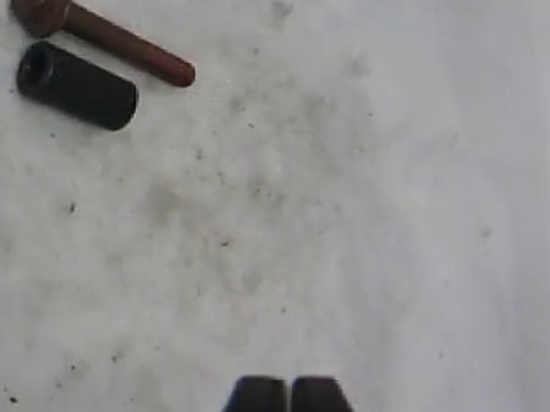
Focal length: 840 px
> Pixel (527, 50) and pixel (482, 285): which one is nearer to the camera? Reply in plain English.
Pixel (482, 285) is closest.
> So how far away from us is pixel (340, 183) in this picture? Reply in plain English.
The camera is 39 cm from pixel (340, 183).
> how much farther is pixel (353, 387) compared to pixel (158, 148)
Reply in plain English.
8 cm farther.
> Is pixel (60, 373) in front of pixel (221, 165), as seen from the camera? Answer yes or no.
yes
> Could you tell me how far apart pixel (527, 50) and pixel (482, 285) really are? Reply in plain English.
About 19 cm.
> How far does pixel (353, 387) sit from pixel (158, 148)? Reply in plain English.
Just about 15 cm.
